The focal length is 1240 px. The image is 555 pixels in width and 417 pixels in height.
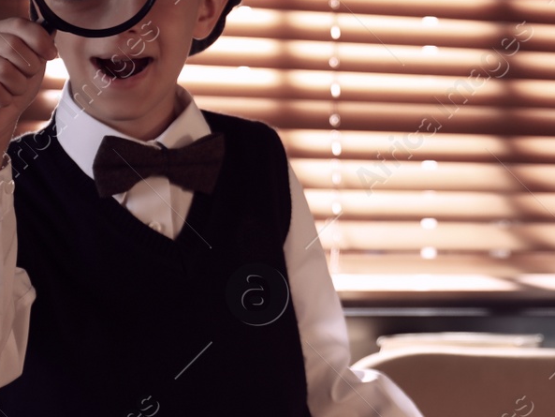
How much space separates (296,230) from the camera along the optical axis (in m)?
1.34

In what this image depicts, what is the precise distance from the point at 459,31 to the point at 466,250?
17.2 inches

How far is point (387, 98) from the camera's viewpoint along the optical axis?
7.81 feet

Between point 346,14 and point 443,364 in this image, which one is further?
point 346,14

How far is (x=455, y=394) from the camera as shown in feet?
4.59

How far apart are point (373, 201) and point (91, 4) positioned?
4.67ft

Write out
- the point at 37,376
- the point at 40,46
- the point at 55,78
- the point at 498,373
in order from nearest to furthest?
the point at 40,46 → the point at 37,376 → the point at 498,373 → the point at 55,78

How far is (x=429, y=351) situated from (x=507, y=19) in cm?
118

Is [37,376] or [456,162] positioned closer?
[37,376]

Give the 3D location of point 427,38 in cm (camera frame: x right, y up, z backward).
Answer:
(29, 33, -241)

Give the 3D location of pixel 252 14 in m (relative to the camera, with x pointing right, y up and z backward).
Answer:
(-0.05, 0.36, -2.32)

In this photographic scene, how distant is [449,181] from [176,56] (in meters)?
1.31

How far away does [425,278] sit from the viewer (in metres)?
2.38

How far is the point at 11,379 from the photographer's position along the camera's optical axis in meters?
1.14

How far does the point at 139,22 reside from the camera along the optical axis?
3.34 ft

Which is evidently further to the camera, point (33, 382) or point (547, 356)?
point (547, 356)

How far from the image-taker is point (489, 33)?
2.43 meters

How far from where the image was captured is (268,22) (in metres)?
2.33

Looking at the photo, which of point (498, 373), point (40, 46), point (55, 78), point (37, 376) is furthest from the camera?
point (55, 78)

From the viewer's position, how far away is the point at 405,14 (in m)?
2.40

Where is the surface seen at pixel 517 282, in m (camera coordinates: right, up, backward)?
(0.47, -0.15, -2.39)

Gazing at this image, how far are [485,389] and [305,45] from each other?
1112mm

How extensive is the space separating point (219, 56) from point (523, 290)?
2.40 ft
